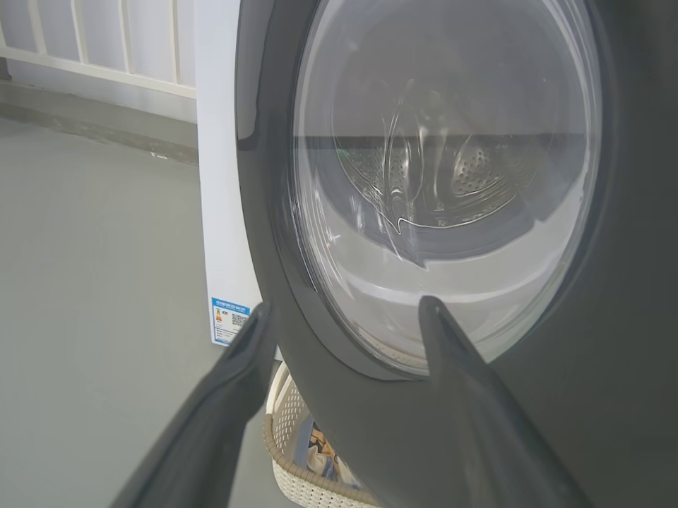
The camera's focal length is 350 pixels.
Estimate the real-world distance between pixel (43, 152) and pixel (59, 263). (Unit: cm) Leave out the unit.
56.3
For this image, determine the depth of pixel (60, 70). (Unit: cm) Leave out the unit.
115.7
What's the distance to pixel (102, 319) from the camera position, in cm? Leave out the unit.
65.5
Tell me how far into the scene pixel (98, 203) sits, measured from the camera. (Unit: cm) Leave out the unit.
93.0
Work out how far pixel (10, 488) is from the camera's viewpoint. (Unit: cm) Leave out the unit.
42.3
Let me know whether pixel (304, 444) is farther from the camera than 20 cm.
Yes
